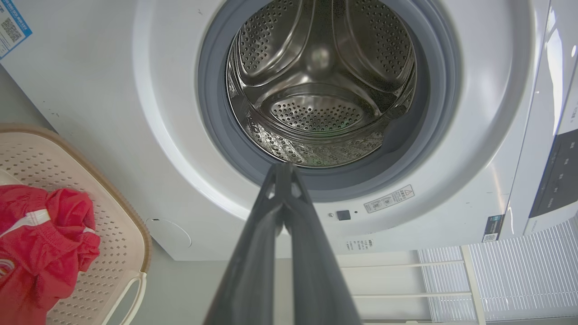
The basket at column 113, row 253 and the surface at column 87, row 22 are 0.372 m apart.
The 3D distance between the surface at column 473, row 136 and the surface at column 327, row 193 comes to 0.222 m.
The camera sees the basket at column 113, row 253 at a depth of 0.391 m.
The range from the camera to the surface at column 378, row 289 is 1.838 m.
The estimated depth of the surface at column 452, row 204 from the camera is 0.334 m.
